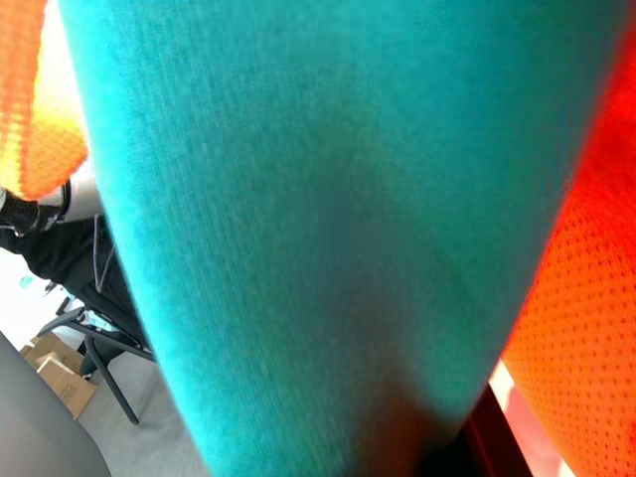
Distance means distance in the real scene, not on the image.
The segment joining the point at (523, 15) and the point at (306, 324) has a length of four centimetres.
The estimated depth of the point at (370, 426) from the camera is five centimetres.
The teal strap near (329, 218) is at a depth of five centimetres.
